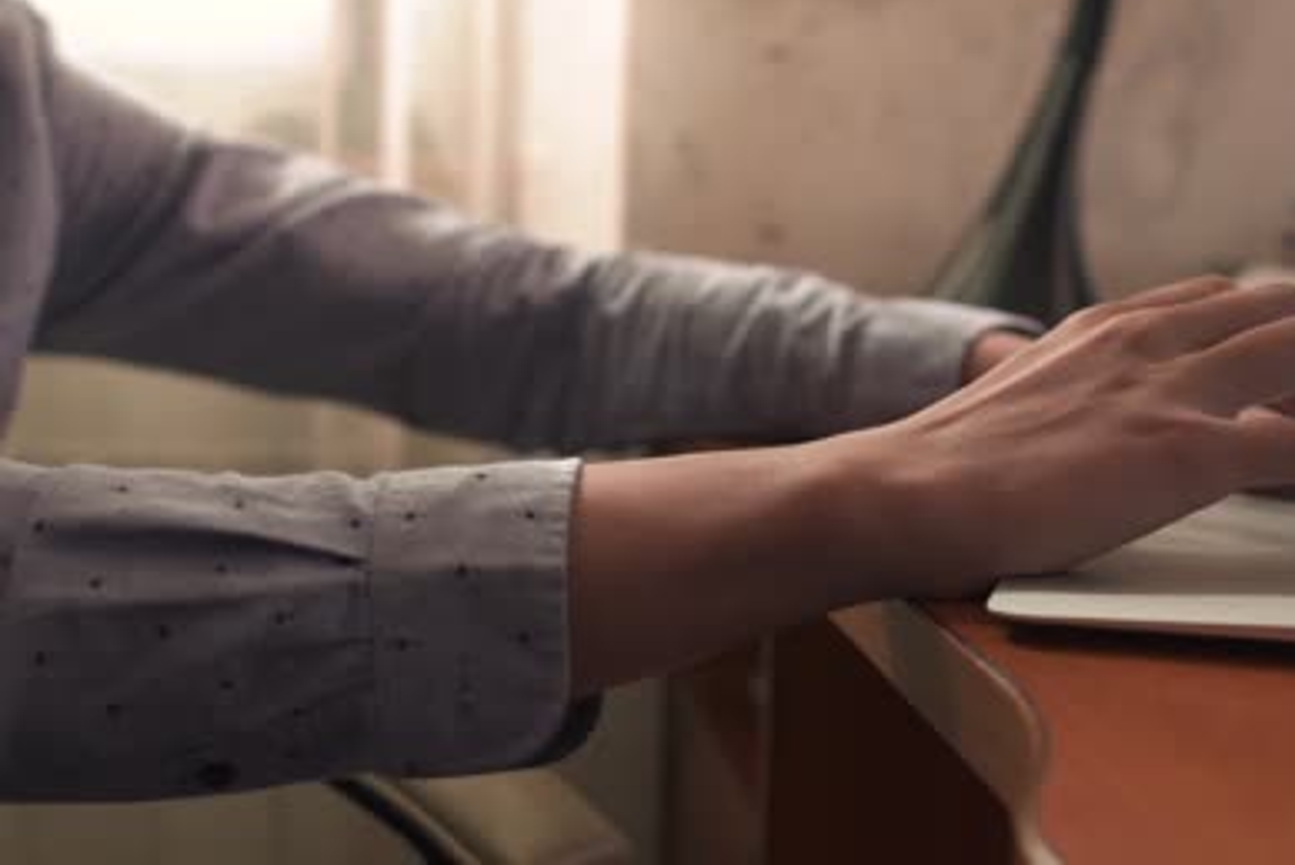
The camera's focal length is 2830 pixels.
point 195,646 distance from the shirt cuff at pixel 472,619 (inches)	3.5
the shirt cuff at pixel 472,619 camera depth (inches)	36.6
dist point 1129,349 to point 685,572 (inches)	7.9
